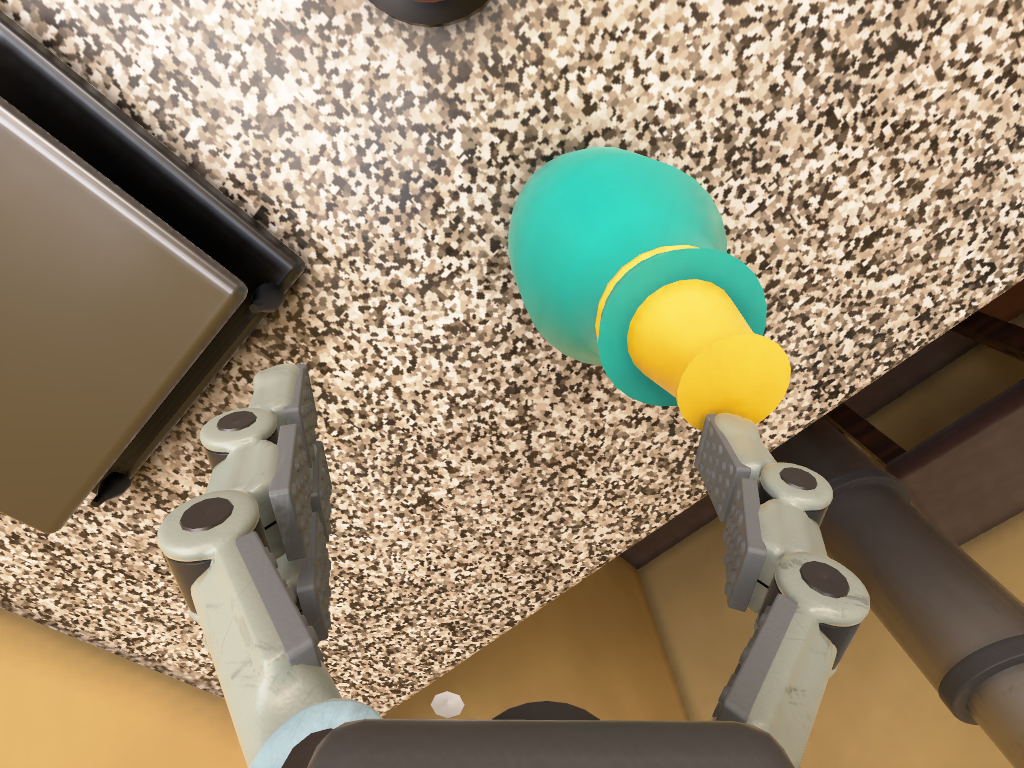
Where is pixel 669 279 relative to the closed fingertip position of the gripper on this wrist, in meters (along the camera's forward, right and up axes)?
(0.016, 0.051, 0.050)

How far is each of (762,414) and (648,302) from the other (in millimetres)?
50

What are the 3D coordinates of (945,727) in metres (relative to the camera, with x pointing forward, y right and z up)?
(1.001, 0.899, -0.713)

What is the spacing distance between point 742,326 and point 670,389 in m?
0.027

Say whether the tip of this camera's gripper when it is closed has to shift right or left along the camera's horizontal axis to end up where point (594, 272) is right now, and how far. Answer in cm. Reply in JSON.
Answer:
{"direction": "right", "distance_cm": 3.1}

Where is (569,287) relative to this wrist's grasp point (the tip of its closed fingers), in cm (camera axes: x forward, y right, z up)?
(6.1, 2.3, 5.6)

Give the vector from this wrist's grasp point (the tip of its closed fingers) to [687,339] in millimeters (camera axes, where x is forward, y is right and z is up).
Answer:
(-4, 50, 28)

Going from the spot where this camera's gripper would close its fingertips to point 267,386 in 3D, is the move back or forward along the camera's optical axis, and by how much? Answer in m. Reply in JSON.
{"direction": "back", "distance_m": 0.023}

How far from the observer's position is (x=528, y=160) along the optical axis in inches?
12.42

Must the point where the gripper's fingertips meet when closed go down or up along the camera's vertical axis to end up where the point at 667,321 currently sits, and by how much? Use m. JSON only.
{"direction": "up", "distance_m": 0.034}

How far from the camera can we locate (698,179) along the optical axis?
0.326 metres

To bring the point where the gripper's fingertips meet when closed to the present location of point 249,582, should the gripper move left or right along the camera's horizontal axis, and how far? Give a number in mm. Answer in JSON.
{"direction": "left", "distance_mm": 40}

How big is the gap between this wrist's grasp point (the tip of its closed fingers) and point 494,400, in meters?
0.254

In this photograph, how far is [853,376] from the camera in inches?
16.01

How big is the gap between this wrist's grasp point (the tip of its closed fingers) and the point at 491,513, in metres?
0.330

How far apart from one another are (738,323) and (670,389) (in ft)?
0.090

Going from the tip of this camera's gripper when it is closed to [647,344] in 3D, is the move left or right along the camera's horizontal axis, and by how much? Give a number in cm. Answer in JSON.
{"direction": "right", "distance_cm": 4.3}

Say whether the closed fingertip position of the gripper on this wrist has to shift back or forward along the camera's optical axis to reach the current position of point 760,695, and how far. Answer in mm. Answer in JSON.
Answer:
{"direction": "back", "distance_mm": 75}

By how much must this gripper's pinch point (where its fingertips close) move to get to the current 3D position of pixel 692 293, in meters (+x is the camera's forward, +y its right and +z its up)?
(0.009, 0.056, 0.044)

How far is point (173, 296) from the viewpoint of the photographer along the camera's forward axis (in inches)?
10.74
